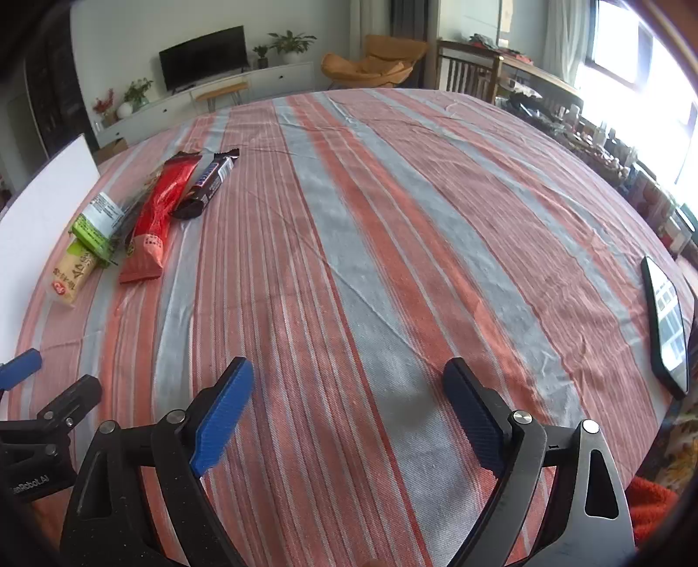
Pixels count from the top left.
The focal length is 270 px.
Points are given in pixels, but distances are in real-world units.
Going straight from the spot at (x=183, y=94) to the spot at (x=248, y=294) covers 282 centimetres.
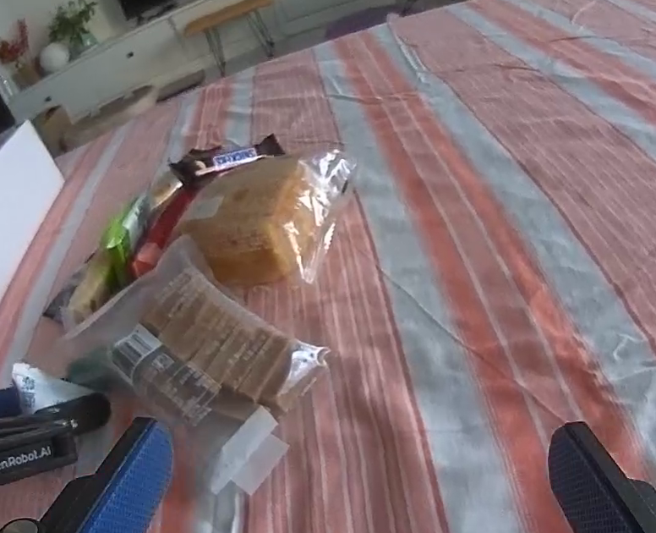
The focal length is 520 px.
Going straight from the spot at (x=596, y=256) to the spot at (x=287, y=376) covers 17 centimetres.
